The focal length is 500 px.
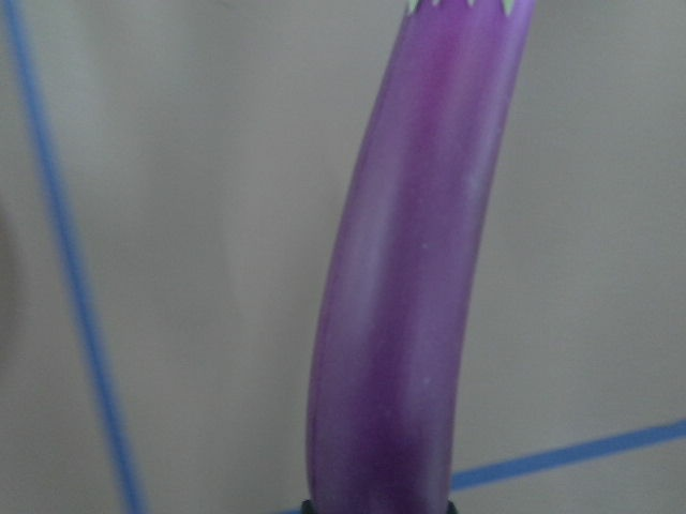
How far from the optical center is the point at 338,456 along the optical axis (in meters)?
0.137

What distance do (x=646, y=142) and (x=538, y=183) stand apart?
0.229 ft

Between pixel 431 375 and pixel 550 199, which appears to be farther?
pixel 550 199

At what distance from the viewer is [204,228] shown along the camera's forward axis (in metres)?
0.282

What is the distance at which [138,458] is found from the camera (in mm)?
274

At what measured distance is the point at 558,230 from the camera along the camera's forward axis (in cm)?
28.5

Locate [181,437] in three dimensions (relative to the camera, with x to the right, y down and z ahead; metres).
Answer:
(-0.089, 0.099, 0.276)

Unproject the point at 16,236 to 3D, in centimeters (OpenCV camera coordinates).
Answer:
(-18.2, -1.3, 27.7)

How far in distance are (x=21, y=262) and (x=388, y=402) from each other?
243 mm

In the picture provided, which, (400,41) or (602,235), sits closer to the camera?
(400,41)

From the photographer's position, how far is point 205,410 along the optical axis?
277mm

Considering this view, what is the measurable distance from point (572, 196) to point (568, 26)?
10.1 cm

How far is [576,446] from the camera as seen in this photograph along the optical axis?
28.4cm

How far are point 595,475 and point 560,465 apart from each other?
0.073 feet

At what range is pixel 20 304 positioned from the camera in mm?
277

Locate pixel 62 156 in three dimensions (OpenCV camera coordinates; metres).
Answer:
(-0.157, -0.057, 0.279)

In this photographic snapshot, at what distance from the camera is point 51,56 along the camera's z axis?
0.279 metres

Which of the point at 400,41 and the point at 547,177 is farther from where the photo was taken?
the point at 547,177

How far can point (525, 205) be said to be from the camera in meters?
0.285

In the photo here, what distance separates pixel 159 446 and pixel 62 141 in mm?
179

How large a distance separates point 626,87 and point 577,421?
19.7cm
